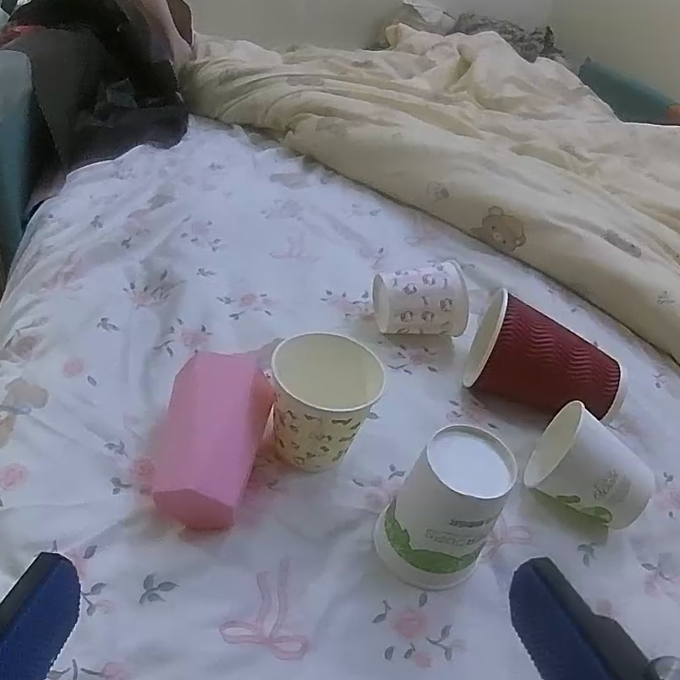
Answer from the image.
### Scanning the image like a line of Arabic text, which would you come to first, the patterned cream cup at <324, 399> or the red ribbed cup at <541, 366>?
The red ribbed cup.

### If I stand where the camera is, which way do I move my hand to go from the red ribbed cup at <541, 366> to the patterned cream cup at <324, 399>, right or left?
Left.

